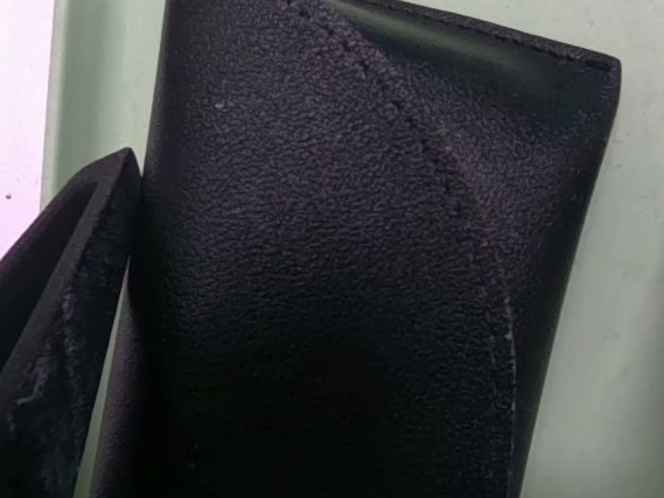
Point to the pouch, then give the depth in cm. column 321, row 310, 10.6 cm
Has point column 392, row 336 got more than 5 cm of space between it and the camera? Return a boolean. True
